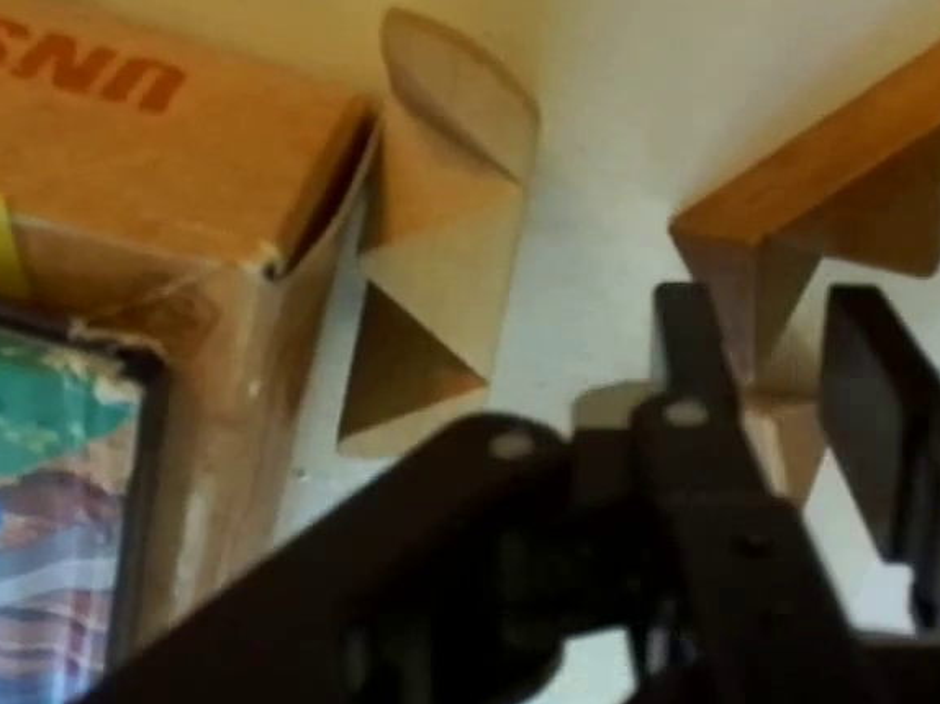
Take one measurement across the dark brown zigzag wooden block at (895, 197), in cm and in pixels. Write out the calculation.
True size: about 2.9 cm
Endpoints: (840, 107), (938, 266)
Apparent size = sqrt((938 - 840)^2 + (266 - 107)^2) = 187 px
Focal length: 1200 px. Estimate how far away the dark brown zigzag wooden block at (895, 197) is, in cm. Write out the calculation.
Depth = focal length * true size / apparent size = 1200 * 2.9 / 187 = 18.6 cm
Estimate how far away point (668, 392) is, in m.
0.134
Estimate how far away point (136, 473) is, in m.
0.148
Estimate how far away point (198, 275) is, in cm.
14.2
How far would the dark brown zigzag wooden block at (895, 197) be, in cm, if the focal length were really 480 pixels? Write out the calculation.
Depth = focal length * true size / apparent size = 480 * 2.9 / 187 = 7.4 cm
